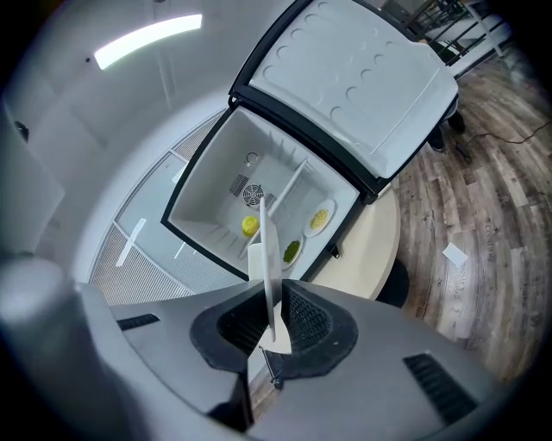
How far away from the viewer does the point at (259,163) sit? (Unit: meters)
approx. 0.506 meters

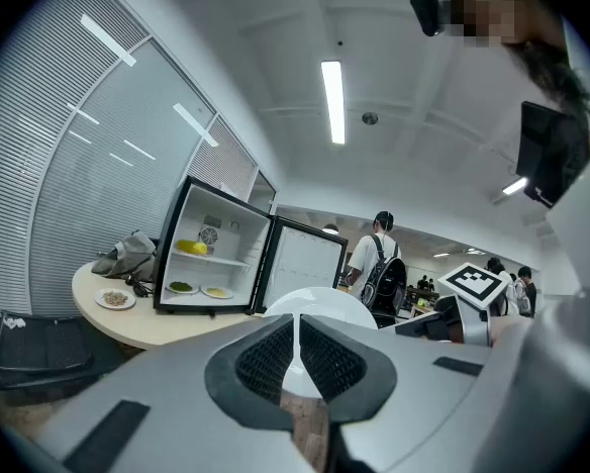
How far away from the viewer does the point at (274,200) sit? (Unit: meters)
approx. 3.366 meters

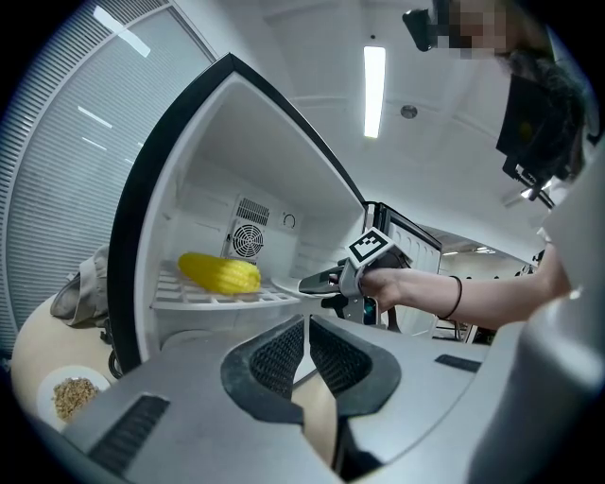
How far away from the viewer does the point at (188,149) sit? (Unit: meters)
approx. 0.089 meters

